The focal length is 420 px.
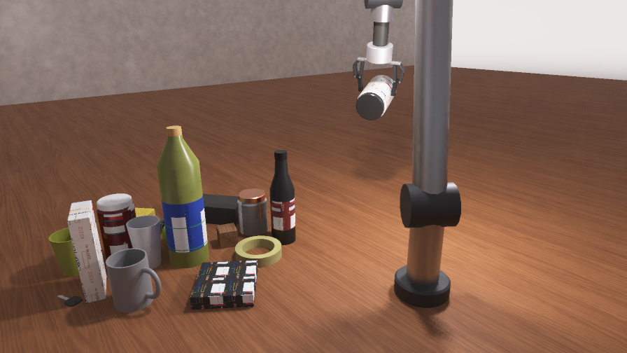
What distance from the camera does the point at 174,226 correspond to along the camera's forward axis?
90.6cm

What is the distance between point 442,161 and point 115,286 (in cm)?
63.9

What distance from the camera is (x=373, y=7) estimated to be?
1096 mm

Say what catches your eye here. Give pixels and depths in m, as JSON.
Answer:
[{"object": "key", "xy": [71, 300], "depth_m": 0.827}, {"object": "jar", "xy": [252, 212], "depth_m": 1.049}, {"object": "box", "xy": [225, 285], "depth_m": 0.828}]

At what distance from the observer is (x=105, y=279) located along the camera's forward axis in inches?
34.53

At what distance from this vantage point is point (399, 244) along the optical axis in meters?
1.03

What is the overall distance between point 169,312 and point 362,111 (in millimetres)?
743

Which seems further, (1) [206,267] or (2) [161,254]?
(2) [161,254]

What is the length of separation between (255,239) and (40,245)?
53.9 centimetres

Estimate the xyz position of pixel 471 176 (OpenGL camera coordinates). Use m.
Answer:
(0.558, -0.001, -1.487)

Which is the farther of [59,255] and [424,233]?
[59,255]

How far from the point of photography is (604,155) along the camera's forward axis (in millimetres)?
1717

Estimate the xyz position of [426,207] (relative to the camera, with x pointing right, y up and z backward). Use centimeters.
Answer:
(20.0, -5.5, -74.3)

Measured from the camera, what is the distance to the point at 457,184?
1.42 m

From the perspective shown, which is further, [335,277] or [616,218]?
[616,218]

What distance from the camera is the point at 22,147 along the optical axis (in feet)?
6.26

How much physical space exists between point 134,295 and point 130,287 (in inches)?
0.75

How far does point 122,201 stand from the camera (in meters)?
0.92
